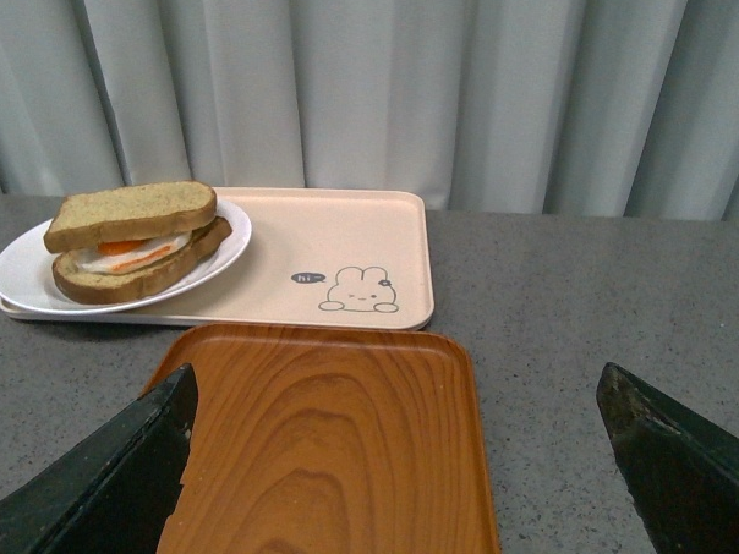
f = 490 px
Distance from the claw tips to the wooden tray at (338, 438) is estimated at 23 centimetres.
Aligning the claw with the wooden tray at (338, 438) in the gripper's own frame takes 1 centimetre left and 18 centimetres down.
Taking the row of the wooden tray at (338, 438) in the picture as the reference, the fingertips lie above it.
